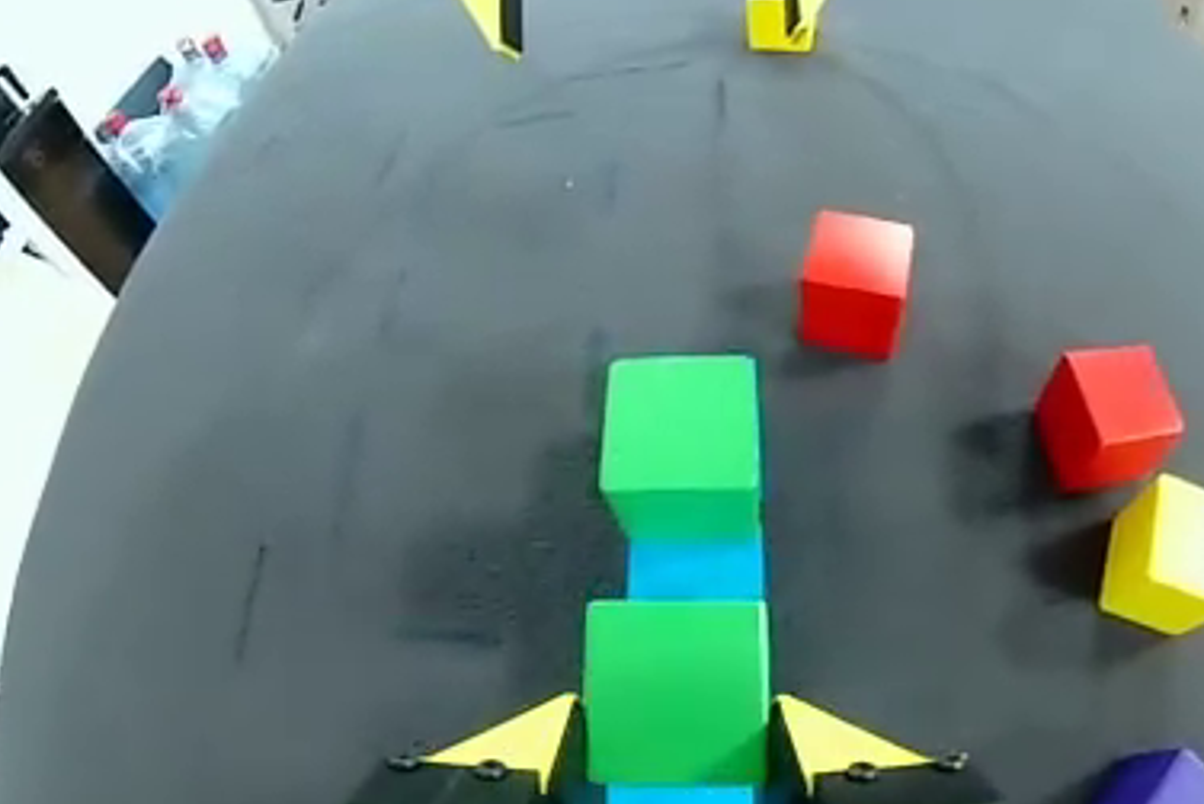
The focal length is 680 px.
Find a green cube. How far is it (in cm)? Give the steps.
Position in the image: (677, 667)
Opposite edges: (584, 693), (766, 693)
Apparent size = 766 - 584 = 182 px
Real size ≈ 2.9 cm
Distance = focal length * real size / apparent size = 680 * 2.9 / 182 = 10.8 cm
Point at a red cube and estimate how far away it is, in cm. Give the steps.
Position in the image: (853, 273)
Opposite edges: (800, 273), (904, 294)
Apparent size = sqrt((904 - 800)^2 + (294 - 273)^2) = 106 px
Real size ≈ 3.0 cm
Distance = focal length * real size / apparent size = 680 * 3.0 / 106 = 19.2 cm
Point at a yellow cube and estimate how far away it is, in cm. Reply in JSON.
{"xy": [1173, 549], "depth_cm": 13.3}
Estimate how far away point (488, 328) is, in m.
0.23
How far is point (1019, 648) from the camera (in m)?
0.16
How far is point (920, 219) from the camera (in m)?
0.23
